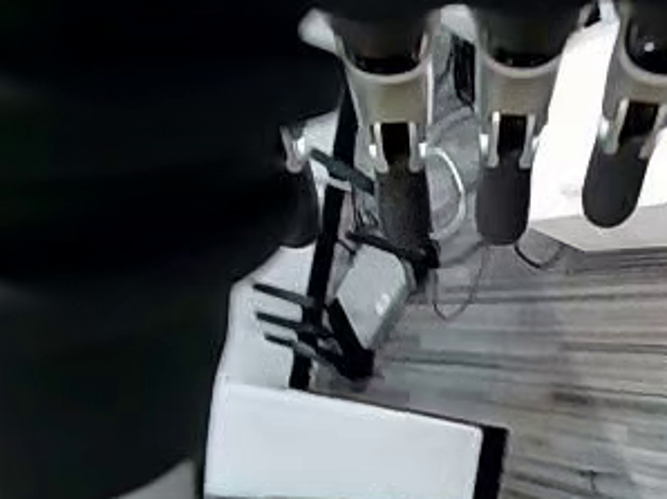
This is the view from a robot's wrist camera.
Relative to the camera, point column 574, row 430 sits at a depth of 0.74 meters.
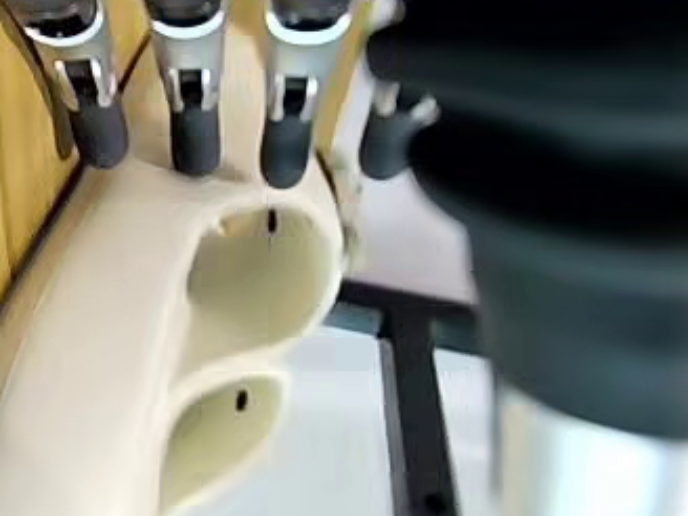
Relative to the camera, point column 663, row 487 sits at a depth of 0.09 meters.
